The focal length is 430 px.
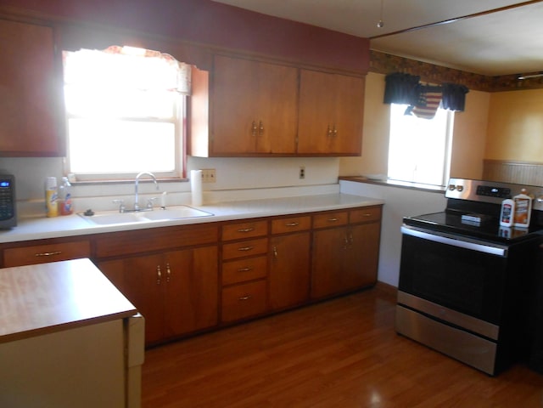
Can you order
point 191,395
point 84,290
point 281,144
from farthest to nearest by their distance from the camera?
point 281,144, point 191,395, point 84,290

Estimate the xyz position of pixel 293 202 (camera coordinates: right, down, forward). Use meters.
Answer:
(0.19, -0.01, 3.60)

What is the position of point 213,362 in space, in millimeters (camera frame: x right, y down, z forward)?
(-359, 976, 2633)

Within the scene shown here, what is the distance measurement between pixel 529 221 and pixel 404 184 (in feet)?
4.05

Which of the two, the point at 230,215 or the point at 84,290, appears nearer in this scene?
the point at 84,290

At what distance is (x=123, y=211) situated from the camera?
9.77 ft

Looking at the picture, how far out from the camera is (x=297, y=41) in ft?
11.3

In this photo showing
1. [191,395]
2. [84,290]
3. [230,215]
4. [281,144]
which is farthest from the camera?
[281,144]

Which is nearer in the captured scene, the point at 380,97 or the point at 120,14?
the point at 120,14

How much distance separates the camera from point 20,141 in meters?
2.40

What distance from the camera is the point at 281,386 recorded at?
94.8 inches

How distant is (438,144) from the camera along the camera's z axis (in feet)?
18.1

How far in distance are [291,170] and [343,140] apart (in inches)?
21.3

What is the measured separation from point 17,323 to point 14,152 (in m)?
1.50

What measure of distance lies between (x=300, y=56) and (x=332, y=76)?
37 cm

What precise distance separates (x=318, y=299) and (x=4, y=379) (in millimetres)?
2651

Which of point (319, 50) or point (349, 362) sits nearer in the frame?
point (349, 362)

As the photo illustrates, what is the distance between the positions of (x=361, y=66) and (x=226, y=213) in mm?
1974

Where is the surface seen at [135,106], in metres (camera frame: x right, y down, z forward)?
(-0.99, -0.71, 3.11)

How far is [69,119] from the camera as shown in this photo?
2.85 m

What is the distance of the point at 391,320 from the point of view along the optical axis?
10.8ft

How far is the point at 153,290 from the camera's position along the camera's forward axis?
2.66m

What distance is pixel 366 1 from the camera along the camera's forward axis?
295 centimetres
